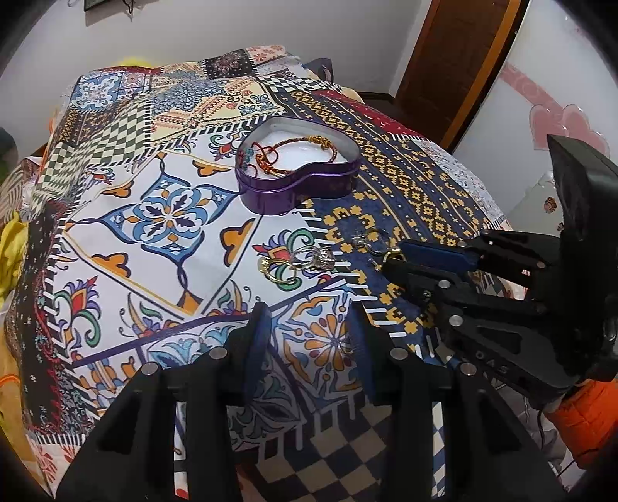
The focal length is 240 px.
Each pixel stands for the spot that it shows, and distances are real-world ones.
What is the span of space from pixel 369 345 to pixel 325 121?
10.18 inches

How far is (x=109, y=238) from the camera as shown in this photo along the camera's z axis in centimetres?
12.4

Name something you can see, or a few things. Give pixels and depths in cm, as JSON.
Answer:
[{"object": "patchwork bedspread", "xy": [162, 208], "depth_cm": 16.8}]

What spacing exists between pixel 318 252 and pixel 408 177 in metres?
0.13

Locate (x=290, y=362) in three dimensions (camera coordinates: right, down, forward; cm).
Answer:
(-1.0, 5.8, 11.3)

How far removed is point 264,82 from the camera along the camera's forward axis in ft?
1.02

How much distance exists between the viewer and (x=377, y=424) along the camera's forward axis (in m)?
0.09

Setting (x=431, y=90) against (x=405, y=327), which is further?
(x=431, y=90)

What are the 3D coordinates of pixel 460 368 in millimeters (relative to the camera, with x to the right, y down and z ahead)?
(51, 40, 61)

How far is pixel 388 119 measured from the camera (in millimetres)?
306

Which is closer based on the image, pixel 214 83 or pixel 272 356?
pixel 272 356

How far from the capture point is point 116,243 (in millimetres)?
126

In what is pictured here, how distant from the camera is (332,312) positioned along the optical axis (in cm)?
13.6

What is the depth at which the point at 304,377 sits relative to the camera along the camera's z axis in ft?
0.36

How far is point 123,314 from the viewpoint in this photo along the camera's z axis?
0.09 metres

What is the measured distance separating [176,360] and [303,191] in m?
0.14

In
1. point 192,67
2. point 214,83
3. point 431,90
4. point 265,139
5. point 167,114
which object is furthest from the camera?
point 431,90

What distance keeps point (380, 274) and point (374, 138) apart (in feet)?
0.58
